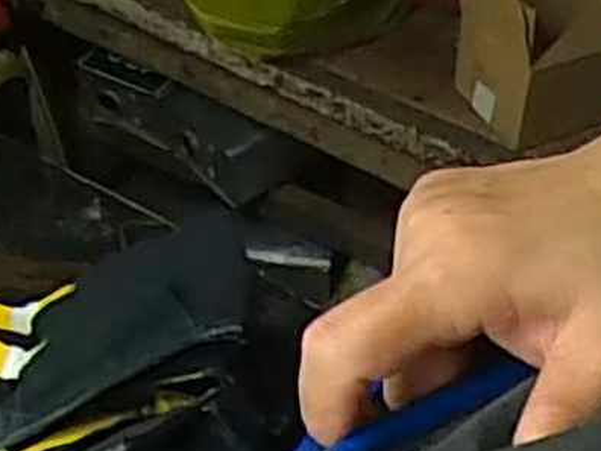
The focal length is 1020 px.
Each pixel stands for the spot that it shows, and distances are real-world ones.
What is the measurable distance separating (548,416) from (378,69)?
3.312ft

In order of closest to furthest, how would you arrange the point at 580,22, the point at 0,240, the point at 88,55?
the point at 0,240 → the point at 580,22 → the point at 88,55

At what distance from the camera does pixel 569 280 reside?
0.24 metres

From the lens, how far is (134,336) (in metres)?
0.43

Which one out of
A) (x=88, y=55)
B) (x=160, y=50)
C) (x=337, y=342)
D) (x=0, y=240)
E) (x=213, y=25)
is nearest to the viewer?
(x=337, y=342)

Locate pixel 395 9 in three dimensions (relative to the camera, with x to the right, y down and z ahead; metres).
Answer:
(0.111, -0.251, 1.205)

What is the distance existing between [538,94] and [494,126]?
8.4 cm

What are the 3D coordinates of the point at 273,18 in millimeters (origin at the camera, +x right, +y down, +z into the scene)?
(-28, -224, 1136)

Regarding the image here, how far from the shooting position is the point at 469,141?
3.675 ft

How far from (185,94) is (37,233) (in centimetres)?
76.6

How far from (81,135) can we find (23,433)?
1.22 metres

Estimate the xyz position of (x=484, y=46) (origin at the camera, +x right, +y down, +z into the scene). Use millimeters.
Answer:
(191, -185, 1057)

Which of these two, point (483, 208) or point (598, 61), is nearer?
point (483, 208)

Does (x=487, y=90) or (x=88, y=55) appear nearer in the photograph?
(x=487, y=90)

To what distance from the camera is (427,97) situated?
1.13 meters

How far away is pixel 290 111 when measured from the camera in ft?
4.09

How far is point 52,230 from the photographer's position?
2.104 ft

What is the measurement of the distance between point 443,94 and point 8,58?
605 millimetres

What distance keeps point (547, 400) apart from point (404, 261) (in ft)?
0.17

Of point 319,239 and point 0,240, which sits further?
point 319,239

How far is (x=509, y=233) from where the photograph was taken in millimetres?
252

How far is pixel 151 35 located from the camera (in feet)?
4.51

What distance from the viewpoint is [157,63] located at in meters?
1.39
